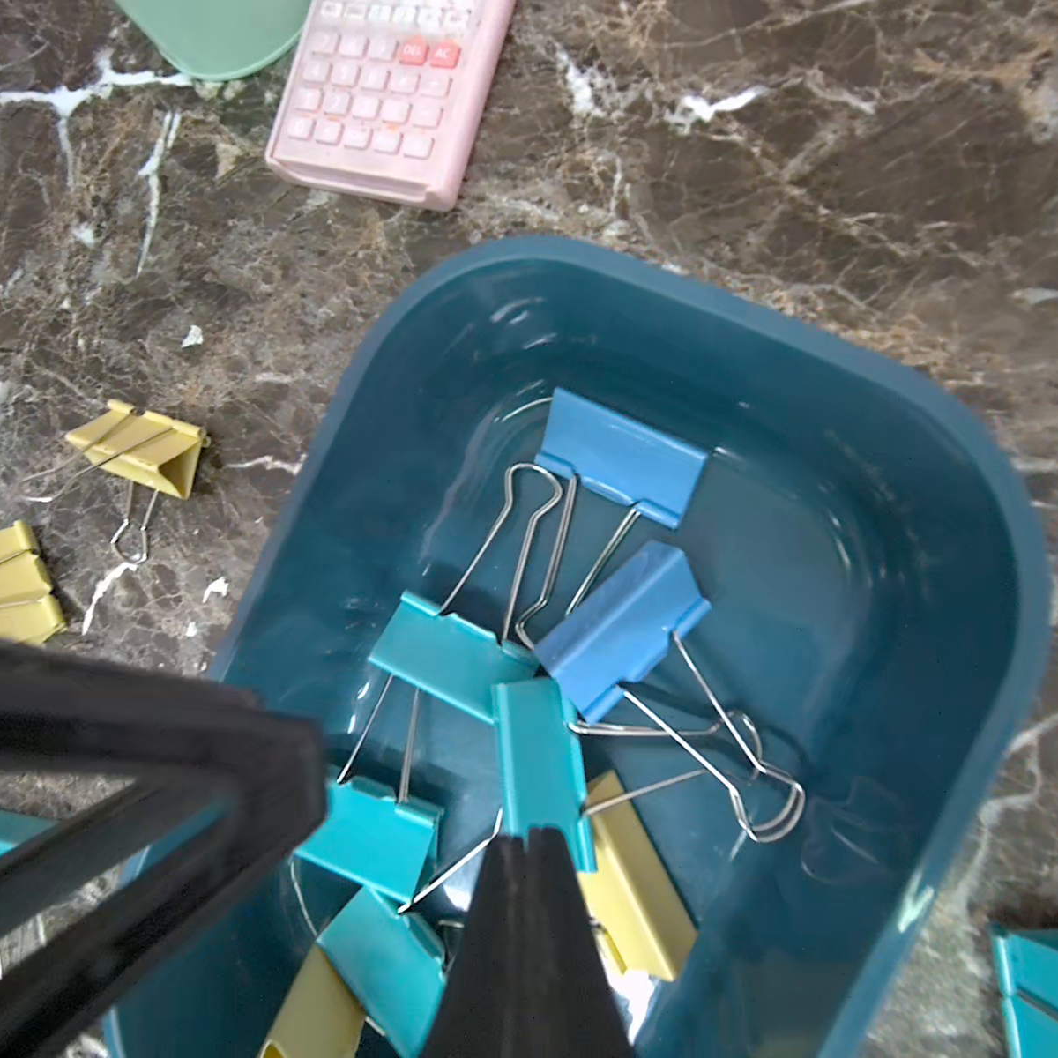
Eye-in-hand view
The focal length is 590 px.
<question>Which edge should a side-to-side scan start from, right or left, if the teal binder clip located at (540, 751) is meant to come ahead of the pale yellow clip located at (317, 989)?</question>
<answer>right</answer>
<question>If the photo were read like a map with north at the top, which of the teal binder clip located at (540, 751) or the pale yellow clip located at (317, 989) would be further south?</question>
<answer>the pale yellow clip</answer>
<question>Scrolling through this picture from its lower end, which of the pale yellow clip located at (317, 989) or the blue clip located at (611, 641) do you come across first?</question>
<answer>the pale yellow clip</answer>
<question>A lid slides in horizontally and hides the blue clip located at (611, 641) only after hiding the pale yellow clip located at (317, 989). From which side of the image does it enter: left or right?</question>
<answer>left</answer>
